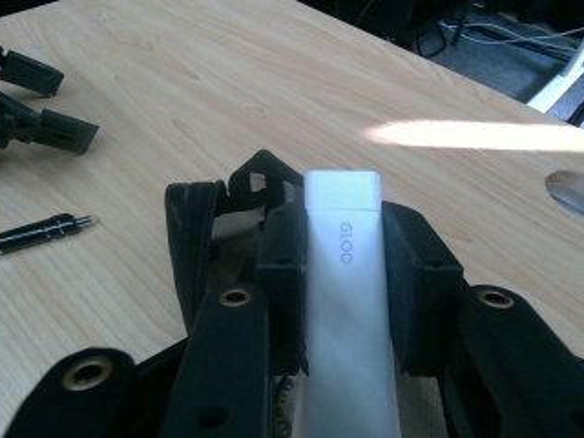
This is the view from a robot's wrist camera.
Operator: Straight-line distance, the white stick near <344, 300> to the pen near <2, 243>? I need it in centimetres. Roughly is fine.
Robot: My estimate is 24 cm.
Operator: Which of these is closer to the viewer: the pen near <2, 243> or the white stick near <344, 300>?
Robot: The white stick sits closer.
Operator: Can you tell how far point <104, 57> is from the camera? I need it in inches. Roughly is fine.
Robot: Its depth is about 15 in.
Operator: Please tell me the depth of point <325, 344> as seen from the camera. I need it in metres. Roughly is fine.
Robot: It's about 0.09 m away.
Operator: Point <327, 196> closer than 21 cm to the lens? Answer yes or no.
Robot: Yes
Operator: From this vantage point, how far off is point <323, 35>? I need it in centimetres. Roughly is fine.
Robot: 44 cm or so.
